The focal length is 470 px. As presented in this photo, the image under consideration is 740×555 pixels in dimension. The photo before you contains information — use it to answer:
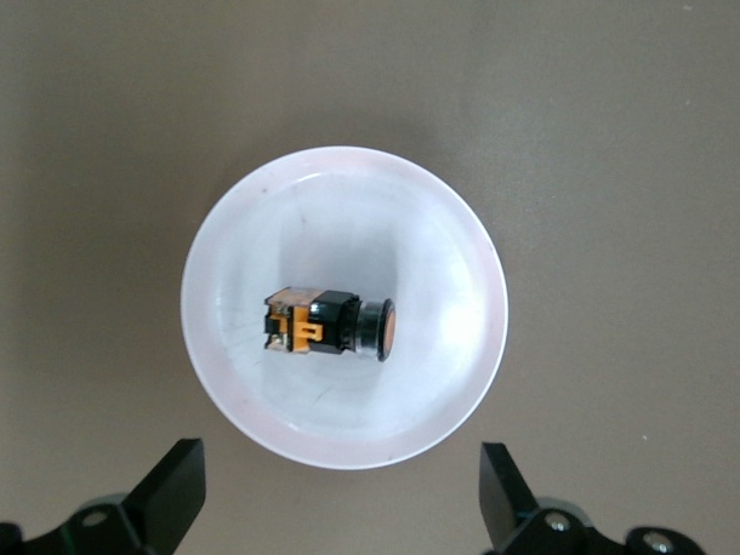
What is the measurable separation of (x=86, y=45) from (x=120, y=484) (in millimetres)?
283

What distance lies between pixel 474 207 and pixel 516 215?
0.079 feet

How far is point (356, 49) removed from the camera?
26.9 cm

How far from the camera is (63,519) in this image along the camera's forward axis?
32.6cm

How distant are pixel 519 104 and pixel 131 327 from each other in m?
0.275

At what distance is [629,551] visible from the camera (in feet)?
0.312

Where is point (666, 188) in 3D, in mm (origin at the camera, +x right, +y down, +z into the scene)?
(168, -51, 262)

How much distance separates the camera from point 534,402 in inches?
11.22

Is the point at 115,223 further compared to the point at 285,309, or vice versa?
the point at 115,223

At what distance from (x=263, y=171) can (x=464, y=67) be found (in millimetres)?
128

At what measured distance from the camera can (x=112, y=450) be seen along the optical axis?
12.43 inches

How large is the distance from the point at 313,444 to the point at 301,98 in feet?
0.681

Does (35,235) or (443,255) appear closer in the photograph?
(443,255)

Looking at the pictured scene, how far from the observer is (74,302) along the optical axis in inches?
12.01

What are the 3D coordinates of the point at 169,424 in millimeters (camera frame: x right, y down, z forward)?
(-133, 98, 310)

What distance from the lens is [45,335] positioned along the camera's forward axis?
0.310m

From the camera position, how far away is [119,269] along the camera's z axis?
0.299 m

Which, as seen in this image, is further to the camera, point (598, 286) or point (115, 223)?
point (115, 223)

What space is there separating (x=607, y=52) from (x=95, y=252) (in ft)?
1.074

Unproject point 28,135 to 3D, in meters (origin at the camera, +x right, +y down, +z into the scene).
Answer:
(-0.212, -0.089, 0.294)

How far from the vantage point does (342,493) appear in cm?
30.4
